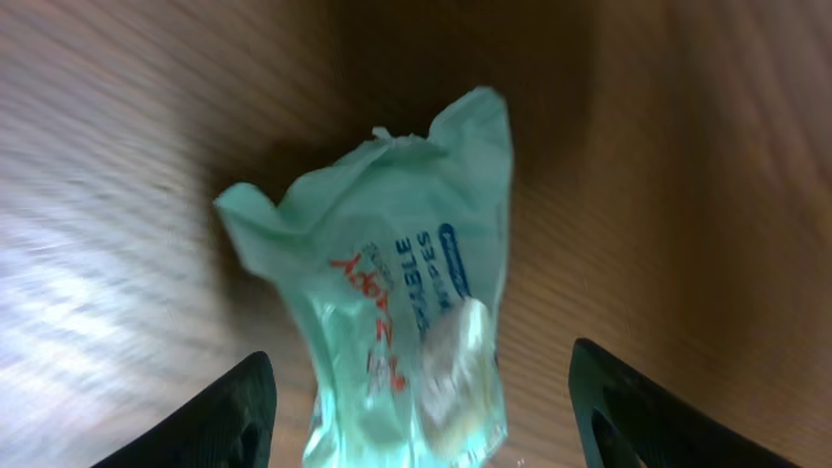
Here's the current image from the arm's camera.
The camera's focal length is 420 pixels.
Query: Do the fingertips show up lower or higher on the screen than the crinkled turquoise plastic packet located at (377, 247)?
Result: lower
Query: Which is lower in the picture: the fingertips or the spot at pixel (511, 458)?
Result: the spot at pixel (511, 458)
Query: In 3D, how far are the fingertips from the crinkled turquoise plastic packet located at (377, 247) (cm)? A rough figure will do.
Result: 3 cm
